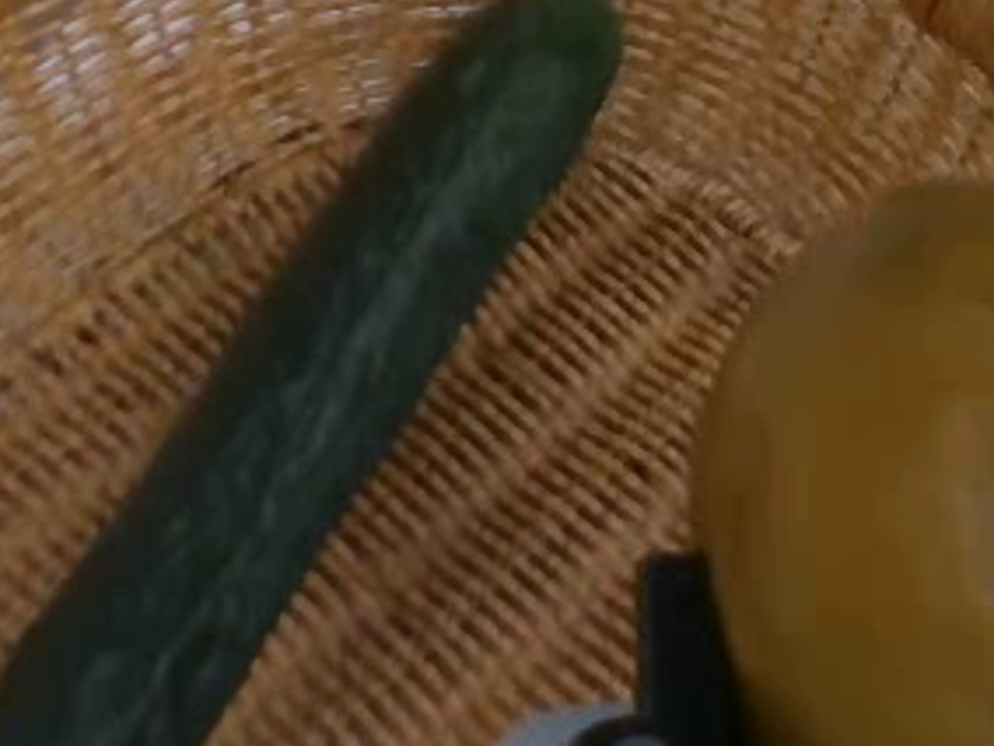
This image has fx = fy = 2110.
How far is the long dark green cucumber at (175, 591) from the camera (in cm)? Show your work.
Actual span ≈ 3.4 cm
Endpoints: (97, 536), (257, 649)
Span in the image = sqrt((257 - 97)^2 + (649 - 536)^2) = 196 px
Depth = focal length * actual span / span in the image = 2110 * 3.4 / 196 = 36.6 cm
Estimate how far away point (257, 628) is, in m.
0.37
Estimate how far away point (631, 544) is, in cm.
43.5
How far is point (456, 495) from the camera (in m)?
0.44
